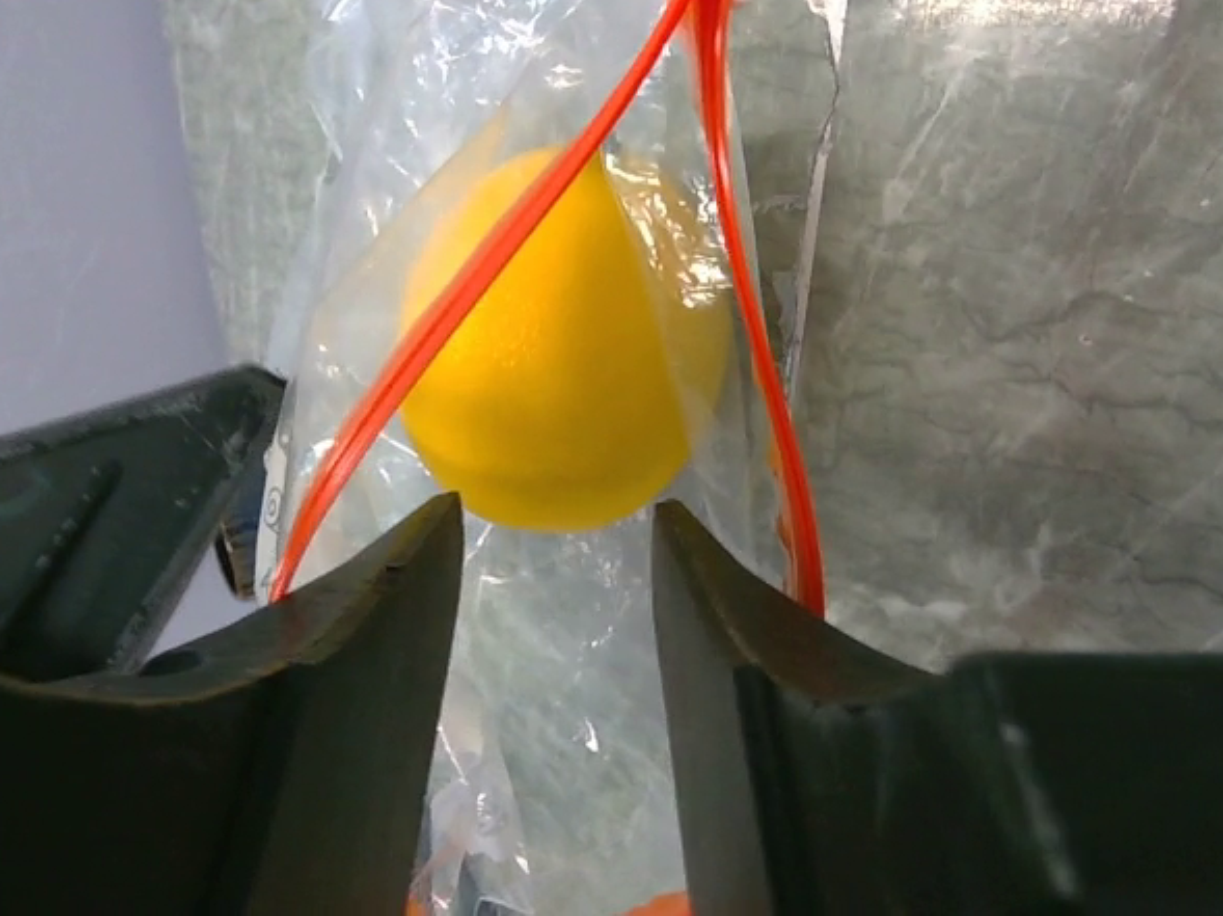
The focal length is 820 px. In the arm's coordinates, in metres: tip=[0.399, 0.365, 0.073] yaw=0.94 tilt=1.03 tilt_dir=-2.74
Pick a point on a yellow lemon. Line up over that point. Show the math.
Yellow lemon: at (559, 408)
Spot straight below the gripper: (575, 507)
Error right in the picture ≈ -0.001 m
Error up in the picture ≈ 0.020 m
Picture right, in the arm's axes = (cos(yaw), sin(yaw)) = (cos(0.94), sin(0.94)) = (0.590, 0.808)
Picture up, in the arm's axes = (-sin(yaw), cos(yaw)) = (-0.808, 0.590)
Move = error right × picture right + error up × picture up = -0.001 × (0.590, 0.808) + 0.020 × (-0.808, 0.590) = (-0.017, 0.011) m
New position = tip + move = (0.399, 0.365) + (-0.017, 0.011) = (0.382, 0.376) m
Distance to move = √((-0.017)² + 0.011²) = 0.02025 m
Lined up already (within 0.02 m)? 0.02025 ≥ 0.02, so no
